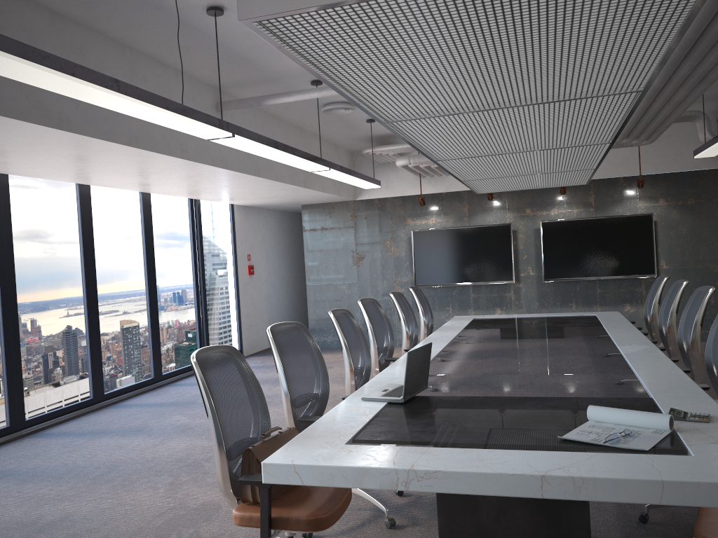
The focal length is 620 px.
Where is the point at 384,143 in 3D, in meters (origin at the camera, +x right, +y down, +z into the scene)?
(0.41, -2.01, 9.99)

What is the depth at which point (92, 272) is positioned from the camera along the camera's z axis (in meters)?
7.21

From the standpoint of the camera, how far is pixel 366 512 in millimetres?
3793

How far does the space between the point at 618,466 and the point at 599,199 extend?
800cm

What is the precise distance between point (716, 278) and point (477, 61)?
323 inches

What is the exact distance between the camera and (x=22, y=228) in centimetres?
630

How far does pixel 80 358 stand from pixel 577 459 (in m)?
6.10

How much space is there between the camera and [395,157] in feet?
32.6

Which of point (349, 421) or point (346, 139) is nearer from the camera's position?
point (349, 421)

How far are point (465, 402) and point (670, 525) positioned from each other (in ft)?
4.31

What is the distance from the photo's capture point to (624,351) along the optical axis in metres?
4.57

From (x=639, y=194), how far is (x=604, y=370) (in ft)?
20.6

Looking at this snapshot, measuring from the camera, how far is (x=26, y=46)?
262 cm

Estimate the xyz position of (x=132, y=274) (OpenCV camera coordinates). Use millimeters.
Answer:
(-2881, 76, 7922)

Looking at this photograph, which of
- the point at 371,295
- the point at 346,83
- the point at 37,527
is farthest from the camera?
the point at 371,295

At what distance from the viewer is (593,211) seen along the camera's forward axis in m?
9.57

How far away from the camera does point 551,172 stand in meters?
6.28

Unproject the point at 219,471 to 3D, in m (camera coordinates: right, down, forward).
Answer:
(-0.62, 0.91, 2.78)

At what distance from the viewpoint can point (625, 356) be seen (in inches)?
172

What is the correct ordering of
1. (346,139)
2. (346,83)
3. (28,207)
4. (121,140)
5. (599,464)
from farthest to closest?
(346,139)
(28,207)
(121,140)
(346,83)
(599,464)

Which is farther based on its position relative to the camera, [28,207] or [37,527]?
[28,207]

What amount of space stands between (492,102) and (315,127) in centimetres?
546
